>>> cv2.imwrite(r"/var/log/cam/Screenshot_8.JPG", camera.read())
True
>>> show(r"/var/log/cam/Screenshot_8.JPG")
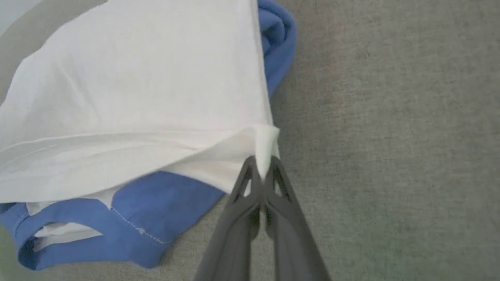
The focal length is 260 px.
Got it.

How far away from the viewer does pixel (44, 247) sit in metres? 0.212 m
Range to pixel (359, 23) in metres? 0.140 m
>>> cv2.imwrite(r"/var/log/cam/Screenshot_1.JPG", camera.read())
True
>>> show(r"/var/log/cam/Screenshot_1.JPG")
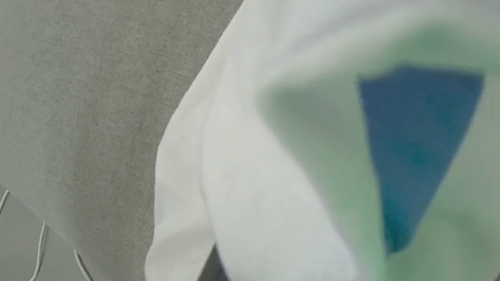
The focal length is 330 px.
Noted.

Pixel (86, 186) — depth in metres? 0.253 m
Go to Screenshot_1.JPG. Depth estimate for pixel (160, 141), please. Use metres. 0.217 m
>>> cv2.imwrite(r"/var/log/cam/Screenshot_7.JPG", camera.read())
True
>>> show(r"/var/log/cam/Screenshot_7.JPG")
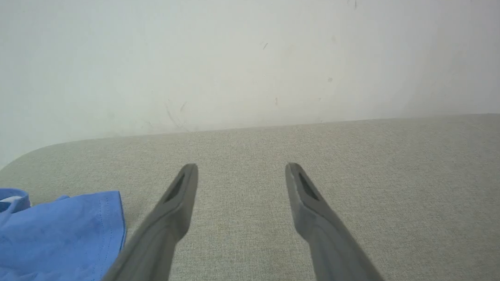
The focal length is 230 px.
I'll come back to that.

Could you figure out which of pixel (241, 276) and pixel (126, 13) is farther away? pixel (126, 13)
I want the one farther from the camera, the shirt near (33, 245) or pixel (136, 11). pixel (136, 11)
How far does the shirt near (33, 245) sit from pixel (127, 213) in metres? 0.087 m
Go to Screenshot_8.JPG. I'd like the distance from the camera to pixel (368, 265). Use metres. 0.108 m
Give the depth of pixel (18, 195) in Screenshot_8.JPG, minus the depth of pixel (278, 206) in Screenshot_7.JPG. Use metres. -0.063 m
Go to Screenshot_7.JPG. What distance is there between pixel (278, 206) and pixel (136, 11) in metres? 0.446 m
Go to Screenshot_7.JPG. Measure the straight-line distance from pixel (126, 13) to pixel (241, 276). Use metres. 0.493 m
